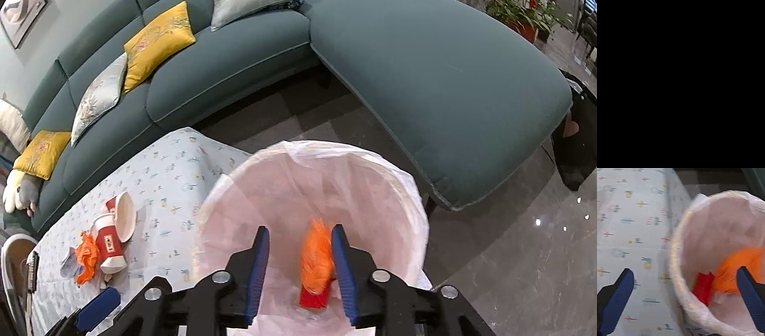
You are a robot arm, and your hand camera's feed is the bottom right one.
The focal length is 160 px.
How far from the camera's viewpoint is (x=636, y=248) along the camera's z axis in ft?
0.819

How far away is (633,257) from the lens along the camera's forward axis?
0.244 meters

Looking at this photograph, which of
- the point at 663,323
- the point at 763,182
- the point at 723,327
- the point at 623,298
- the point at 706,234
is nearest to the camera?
the point at 623,298

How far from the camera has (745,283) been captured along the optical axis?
10.8 centimetres

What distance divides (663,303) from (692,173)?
34.45 inches

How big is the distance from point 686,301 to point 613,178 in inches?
10.77

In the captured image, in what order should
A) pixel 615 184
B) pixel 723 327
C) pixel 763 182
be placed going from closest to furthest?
pixel 723 327
pixel 615 184
pixel 763 182

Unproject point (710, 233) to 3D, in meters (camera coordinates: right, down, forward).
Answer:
(0.067, -0.042, 0.370)

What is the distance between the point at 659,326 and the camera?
0.213 metres

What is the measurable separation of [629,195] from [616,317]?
24.8cm

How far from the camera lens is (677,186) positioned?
42.5 centimetres

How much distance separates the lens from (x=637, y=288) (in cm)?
22.9

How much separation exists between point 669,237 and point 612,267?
0.336 feet

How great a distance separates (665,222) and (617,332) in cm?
19.2

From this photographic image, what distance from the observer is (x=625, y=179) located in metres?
0.295

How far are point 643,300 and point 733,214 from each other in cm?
23.3

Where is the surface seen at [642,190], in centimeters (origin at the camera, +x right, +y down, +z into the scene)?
(-7.3, -11.5, 28.9)

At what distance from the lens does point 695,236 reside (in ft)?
1.087

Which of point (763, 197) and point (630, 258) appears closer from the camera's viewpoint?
point (630, 258)

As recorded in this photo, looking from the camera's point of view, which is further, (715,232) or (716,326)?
(715,232)

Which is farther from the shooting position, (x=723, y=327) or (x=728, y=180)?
(x=728, y=180)

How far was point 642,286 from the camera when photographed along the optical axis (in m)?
0.231

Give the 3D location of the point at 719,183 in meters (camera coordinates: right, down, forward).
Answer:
(0.232, -0.401, 0.897)
